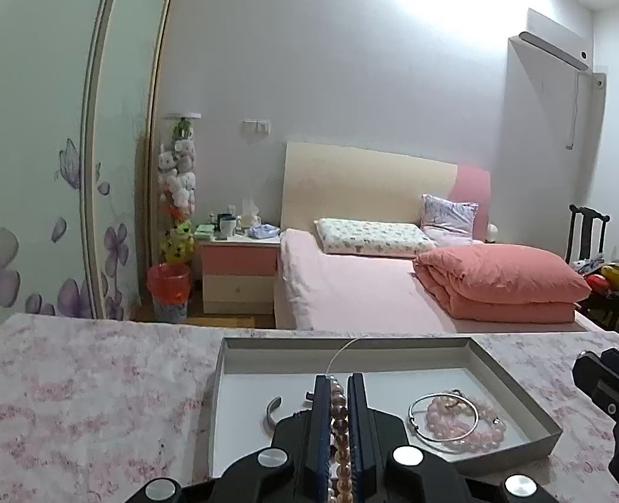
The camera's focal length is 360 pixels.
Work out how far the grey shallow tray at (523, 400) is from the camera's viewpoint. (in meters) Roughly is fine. 0.3
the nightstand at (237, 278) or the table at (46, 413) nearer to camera table
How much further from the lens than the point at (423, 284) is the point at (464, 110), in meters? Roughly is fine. 0.7
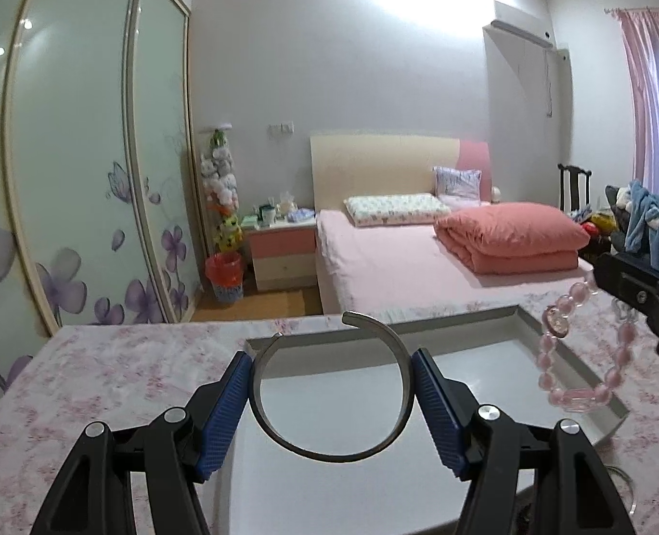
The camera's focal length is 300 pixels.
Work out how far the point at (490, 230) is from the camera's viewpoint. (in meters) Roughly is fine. 1.1
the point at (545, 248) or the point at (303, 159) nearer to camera point at (545, 248)
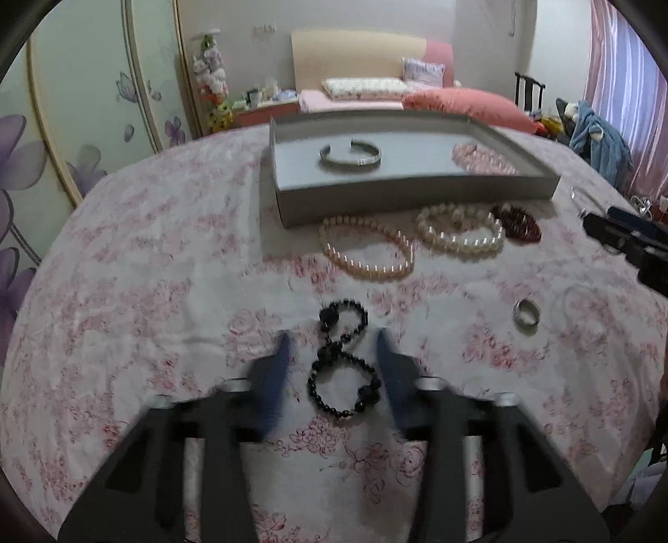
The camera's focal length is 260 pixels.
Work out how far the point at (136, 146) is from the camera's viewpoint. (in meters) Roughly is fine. 0.9
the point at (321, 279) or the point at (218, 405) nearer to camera point at (218, 405)
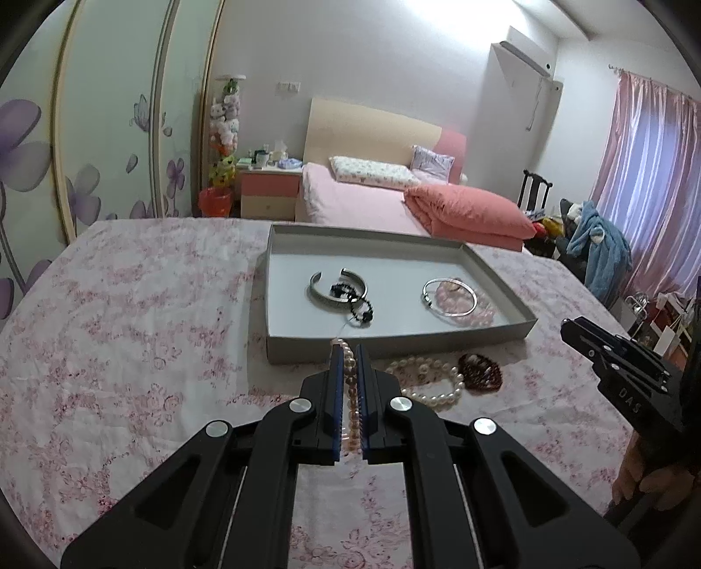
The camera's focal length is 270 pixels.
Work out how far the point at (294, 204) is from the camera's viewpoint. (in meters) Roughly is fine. 2.0
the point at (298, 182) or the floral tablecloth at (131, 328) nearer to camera floral tablecloth at (131, 328)
